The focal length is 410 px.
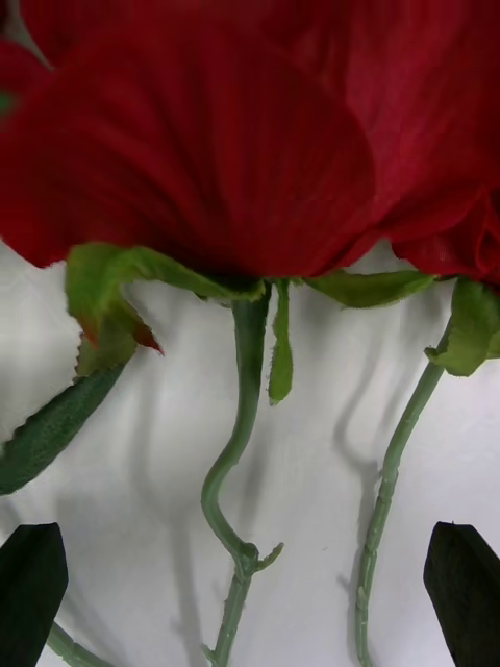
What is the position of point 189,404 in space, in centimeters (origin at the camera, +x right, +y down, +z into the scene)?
(-1.7, 2.1, 12.1)

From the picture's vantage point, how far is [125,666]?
0.487ft

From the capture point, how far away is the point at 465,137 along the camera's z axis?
6.1 cm

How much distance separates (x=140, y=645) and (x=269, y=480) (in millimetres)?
79

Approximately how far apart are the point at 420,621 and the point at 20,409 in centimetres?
21.9

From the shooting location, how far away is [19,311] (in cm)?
9.8

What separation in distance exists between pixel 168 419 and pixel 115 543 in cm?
4.6

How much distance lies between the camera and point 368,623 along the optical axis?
0.627ft

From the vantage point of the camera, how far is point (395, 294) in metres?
0.092

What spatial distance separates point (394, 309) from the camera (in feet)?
0.440

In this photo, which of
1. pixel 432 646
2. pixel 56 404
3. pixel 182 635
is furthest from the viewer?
pixel 432 646

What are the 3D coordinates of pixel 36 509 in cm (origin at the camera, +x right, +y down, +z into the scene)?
(-6.1, 5.1, 11.6)

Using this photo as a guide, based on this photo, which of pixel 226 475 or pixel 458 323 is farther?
pixel 226 475

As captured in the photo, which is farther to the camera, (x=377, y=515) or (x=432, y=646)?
(x=432, y=646)

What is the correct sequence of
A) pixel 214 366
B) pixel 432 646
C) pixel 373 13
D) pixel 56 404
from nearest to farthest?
1. pixel 373 13
2. pixel 56 404
3. pixel 214 366
4. pixel 432 646

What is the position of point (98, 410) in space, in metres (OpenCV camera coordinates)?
(-0.041, 0.021, 0.113)

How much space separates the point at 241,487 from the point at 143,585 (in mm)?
48

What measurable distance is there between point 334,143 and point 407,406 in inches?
4.89

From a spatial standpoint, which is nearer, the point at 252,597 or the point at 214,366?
the point at 214,366

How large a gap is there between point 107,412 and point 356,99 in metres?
0.098

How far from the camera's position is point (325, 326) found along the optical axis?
12.8 cm

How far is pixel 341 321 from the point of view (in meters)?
0.129

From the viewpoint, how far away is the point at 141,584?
0.138 m
